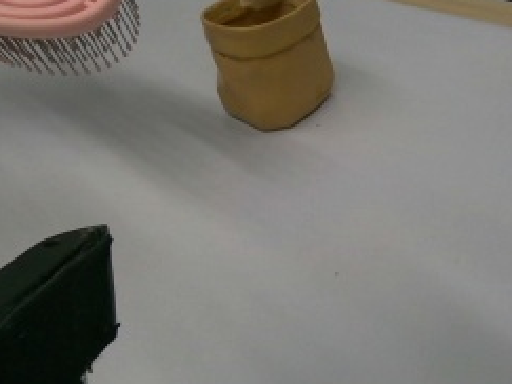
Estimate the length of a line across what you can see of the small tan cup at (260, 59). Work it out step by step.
Actual size ~ 7.6 cm
Edges: (217, 69), (326, 45)
Apparent size = sqrt((326 - 217)**2 + (69 - 45)**2) = 112 px
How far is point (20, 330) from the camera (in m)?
0.062
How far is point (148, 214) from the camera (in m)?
0.282
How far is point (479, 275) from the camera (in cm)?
22.3
